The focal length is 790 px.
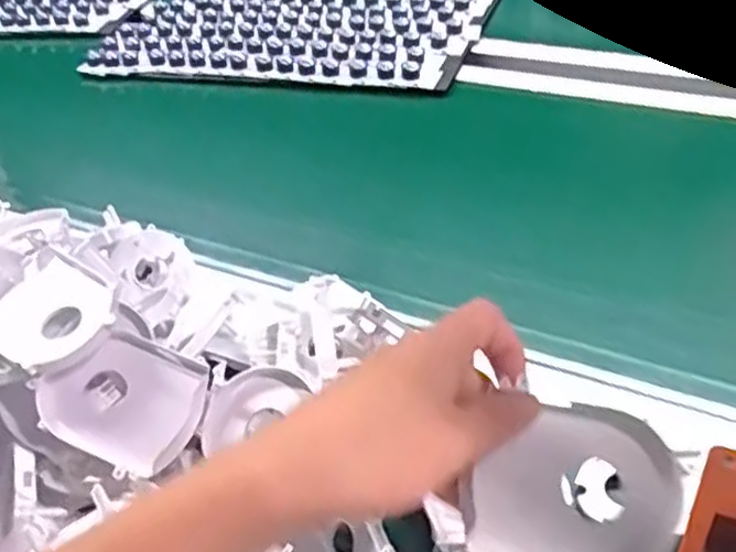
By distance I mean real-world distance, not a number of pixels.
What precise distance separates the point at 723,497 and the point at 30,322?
0.366m

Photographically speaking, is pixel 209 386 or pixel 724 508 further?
pixel 209 386

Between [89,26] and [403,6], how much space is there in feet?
1.386

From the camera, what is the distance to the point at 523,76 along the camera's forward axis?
0.989 m

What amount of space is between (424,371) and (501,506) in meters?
0.071

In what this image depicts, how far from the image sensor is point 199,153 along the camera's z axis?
3.436 feet

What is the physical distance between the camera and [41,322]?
17.24 inches

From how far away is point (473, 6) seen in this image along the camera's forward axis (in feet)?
3.250

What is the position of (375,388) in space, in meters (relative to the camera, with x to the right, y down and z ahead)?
(0.002, 0.039, 0.273)

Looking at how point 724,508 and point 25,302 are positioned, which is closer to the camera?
point 724,508

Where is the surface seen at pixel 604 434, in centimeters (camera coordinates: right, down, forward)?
(9.4, 6.3, 31.6)

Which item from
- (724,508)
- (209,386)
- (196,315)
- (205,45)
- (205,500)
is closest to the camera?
(205,500)

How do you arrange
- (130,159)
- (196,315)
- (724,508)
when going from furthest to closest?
(130,159) → (196,315) → (724,508)

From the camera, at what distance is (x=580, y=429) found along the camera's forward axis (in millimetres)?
316

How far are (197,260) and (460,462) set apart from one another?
1.195 ft

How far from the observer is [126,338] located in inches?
16.51

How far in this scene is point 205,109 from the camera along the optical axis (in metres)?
0.982

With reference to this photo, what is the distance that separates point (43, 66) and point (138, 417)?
89.3 centimetres

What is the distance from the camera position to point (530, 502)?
12.30 inches

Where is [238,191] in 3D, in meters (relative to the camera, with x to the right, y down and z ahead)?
(-0.169, -0.111, 1.033)

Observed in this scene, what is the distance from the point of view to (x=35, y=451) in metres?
0.410

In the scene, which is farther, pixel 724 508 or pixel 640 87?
pixel 640 87

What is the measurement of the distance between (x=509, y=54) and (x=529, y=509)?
2.546 feet
